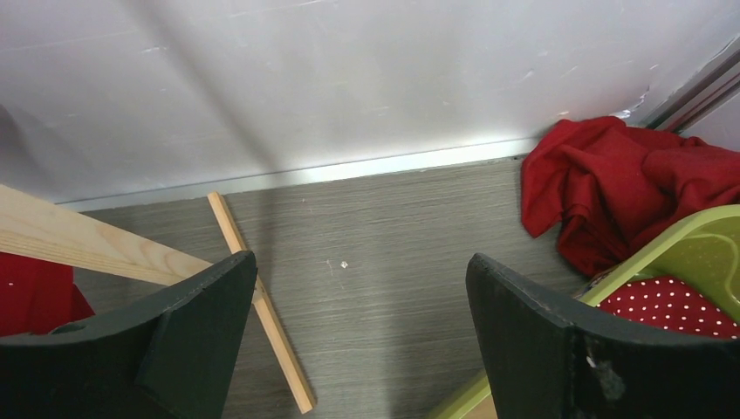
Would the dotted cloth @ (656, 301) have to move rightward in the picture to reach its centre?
No
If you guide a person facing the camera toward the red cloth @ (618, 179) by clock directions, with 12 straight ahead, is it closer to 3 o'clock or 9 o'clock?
9 o'clock
